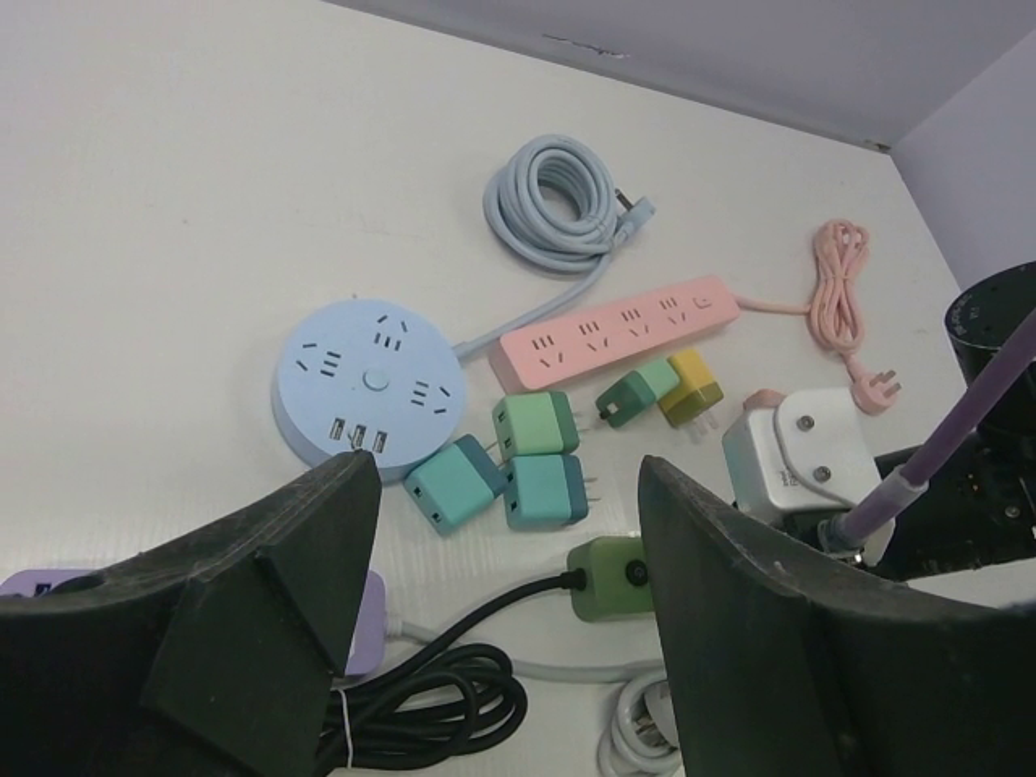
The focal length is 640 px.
Express the location of the pink plug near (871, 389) relative to the camera as a 3D vector in mm, with the axes being x right, y down, z forward.

(317, -5, 575)

Hey, could you tell me where the pink power strip sits relative to the gripper camera? Give me x, y, z in mm, with the axes defined as x right, y down, z forward.

(7, -25, 419)

